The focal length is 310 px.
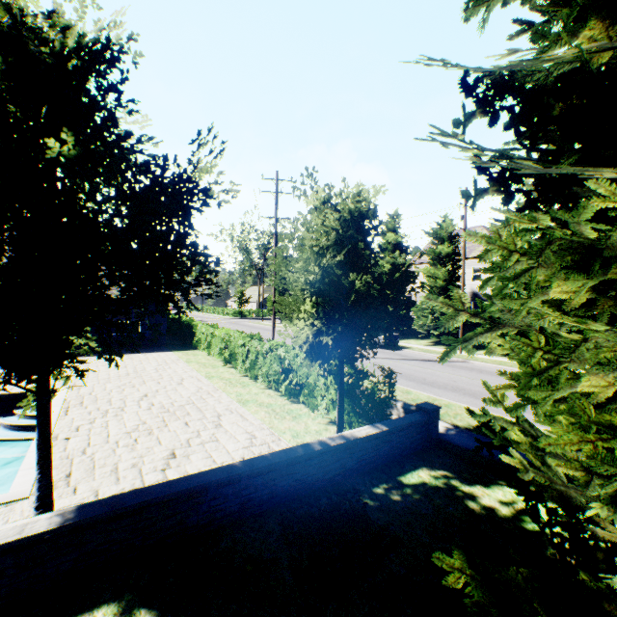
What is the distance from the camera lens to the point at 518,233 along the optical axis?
2654 mm

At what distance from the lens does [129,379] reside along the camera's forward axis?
43.3 feet

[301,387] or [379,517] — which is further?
[301,387]

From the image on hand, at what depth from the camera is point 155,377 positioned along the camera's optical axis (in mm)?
13641

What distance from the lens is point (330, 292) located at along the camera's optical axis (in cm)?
660

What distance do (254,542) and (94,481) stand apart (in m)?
3.52

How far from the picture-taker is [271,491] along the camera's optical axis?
5.20 meters

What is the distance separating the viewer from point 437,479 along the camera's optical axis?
6.18m

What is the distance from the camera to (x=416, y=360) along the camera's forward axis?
19703 mm

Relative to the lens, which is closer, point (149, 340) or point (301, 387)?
point (149, 340)

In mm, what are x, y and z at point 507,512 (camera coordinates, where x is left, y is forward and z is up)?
(-3383, 5242, -3465)

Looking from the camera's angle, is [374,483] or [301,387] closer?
[374,483]

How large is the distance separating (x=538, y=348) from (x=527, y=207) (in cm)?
121

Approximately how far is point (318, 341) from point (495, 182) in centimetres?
508

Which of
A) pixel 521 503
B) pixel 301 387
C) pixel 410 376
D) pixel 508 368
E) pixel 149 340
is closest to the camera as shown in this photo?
pixel 149 340

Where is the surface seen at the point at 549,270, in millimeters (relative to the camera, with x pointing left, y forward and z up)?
(-1705, 2178, 269)

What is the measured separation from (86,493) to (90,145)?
569 cm

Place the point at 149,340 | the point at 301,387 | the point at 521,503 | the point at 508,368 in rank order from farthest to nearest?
1. the point at 508,368
2. the point at 301,387
3. the point at 521,503
4. the point at 149,340

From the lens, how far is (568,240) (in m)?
2.06

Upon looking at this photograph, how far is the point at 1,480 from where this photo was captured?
8148 mm

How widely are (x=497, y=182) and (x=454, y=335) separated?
2589 cm

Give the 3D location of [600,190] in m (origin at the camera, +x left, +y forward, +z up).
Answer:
(-1.47, 1.56, 0.60)

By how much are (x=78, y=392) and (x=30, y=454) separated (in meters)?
5.06
